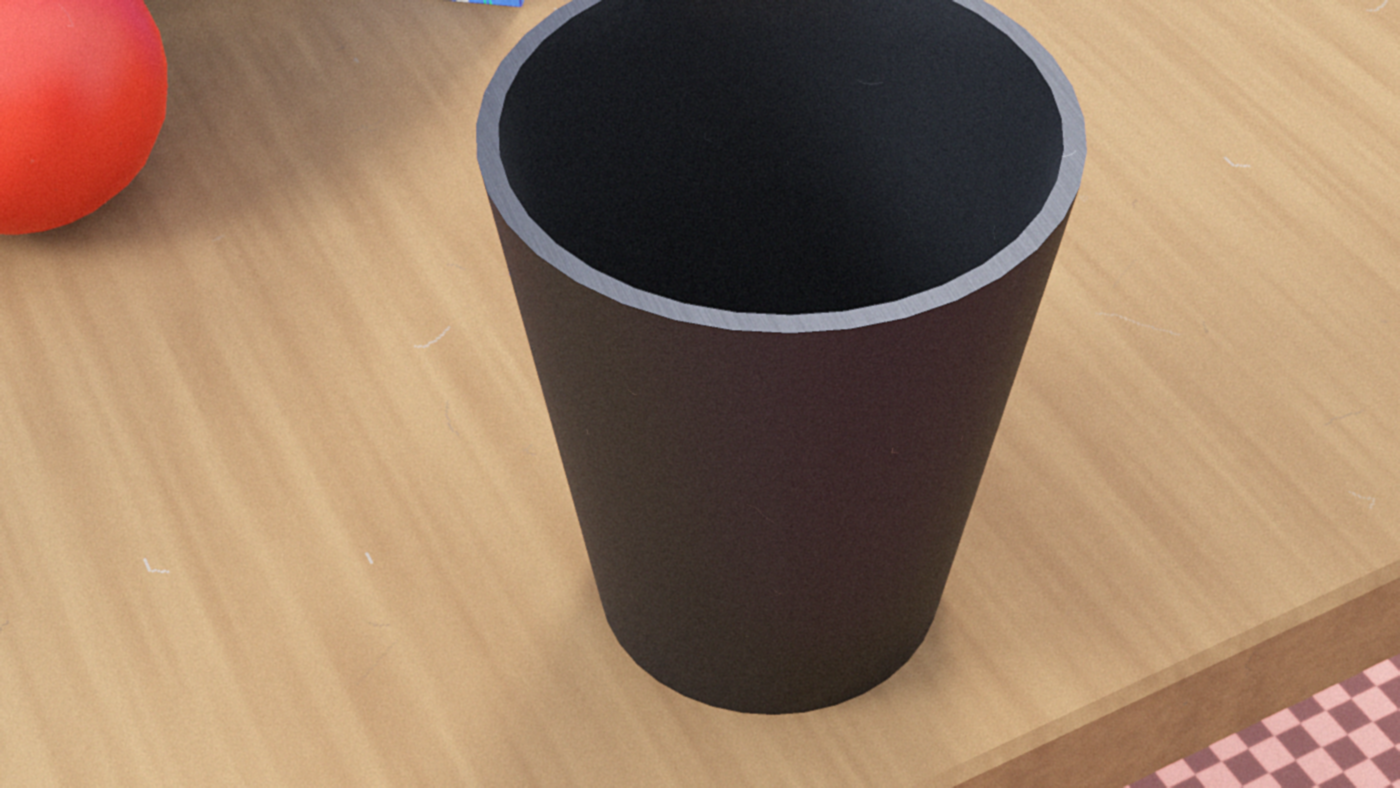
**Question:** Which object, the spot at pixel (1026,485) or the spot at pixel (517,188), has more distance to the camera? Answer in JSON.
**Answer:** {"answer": "spot at pixel (1026,485)"}

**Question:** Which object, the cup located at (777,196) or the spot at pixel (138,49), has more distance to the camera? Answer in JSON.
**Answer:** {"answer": "spot at pixel (138,49)"}

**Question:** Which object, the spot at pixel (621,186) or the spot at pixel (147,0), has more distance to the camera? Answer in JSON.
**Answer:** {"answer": "spot at pixel (147,0)"}

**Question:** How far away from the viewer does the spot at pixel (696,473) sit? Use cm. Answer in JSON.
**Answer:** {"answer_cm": 27.0}

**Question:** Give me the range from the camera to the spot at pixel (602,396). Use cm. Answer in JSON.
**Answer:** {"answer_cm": 26.7}

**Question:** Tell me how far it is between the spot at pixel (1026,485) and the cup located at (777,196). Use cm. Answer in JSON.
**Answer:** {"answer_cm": 7.2}

